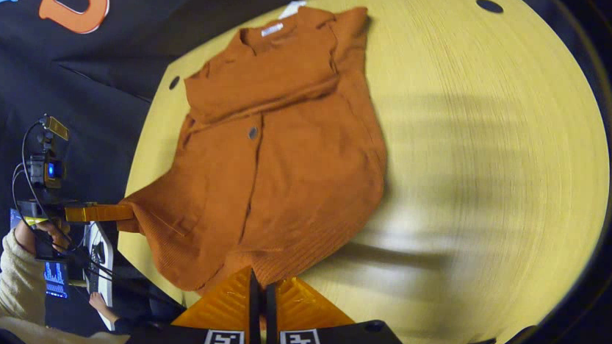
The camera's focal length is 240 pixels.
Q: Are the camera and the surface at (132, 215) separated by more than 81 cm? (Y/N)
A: N
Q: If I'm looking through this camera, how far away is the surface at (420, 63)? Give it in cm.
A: 26.2
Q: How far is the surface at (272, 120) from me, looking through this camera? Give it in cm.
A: 34.4
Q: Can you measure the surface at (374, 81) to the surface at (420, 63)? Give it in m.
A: 0.076
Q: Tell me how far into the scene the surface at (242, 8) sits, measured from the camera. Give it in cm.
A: 43.0
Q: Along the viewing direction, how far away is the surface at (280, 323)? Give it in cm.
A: 7.9
